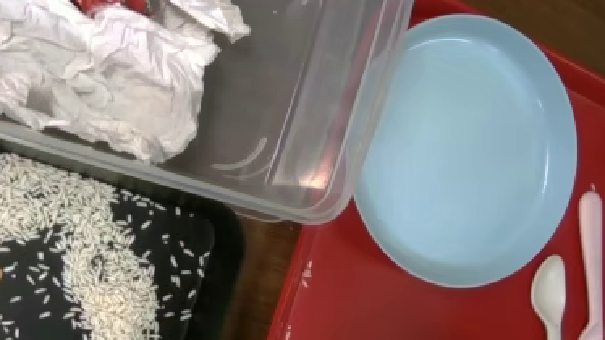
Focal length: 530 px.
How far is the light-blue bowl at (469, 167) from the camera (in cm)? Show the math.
Actual size ≈ 18.4 cm
Edges: (434, 281), (516, 30)
Apparent size = √((516 − 434)² + (281 − 30)²) = 264 px
Distance from the camera = focal length × actual size ÷ apparent size = 530 × 18.4 ÷ 264 = 36.9 cm
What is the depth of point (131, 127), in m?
0.282
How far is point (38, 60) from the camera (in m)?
0.277
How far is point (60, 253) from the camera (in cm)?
30.1
